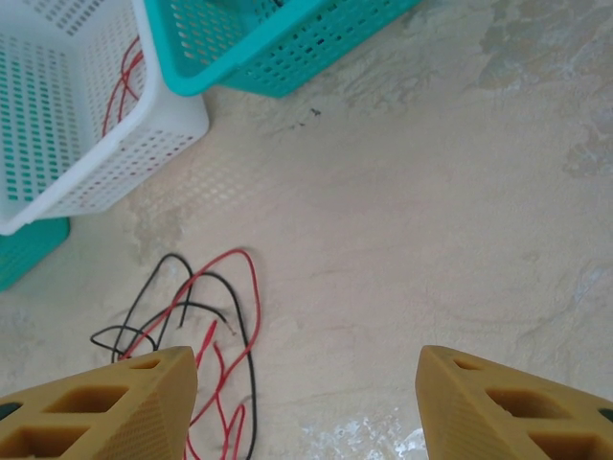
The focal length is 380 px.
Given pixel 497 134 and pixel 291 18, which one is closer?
pixel 291 18

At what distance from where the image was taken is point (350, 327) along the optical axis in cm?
29.0

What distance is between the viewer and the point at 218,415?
0.340 metres

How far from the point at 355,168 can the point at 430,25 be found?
12.3 centimetres

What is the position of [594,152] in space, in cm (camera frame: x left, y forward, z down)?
(-17.7, 22.8, -4.6)

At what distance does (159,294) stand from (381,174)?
10.37 inches

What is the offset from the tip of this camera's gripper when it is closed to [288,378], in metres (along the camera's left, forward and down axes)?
(0.013, 0.216, 0.090)

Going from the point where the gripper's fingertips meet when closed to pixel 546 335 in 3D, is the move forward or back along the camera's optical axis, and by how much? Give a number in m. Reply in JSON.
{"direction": "forward", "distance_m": 0.134}

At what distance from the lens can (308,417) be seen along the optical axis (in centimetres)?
29.7

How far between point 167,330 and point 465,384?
36.7 cm

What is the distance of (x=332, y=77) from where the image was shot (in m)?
0.328

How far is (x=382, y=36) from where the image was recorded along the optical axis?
0.309 metres

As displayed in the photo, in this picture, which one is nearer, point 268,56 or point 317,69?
point 268,56

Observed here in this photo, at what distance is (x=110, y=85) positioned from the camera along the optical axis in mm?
487

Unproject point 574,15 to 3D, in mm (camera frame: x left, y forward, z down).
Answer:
(-175, 243, -137)

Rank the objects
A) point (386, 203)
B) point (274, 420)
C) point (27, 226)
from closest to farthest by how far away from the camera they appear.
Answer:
1. point (386, 203)
2. point (274, 420)
3. point (27, 226)

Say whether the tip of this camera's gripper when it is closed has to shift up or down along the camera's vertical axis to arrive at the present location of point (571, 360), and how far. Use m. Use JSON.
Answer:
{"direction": "down", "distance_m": 0.044}

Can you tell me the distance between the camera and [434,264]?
26.5 centimetres

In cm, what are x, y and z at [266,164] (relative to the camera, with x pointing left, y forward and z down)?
(3.5, 35.1, -5.9)

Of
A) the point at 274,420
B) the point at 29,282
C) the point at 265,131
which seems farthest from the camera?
the point at 29,282

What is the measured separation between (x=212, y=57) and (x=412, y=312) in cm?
25.9

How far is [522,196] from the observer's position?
0.244 m

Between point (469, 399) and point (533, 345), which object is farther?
point (533, 345)

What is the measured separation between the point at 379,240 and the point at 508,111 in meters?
0.124

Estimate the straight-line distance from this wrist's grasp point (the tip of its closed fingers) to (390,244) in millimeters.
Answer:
201

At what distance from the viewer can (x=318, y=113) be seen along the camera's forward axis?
1.084 feet

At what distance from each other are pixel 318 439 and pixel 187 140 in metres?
0.296
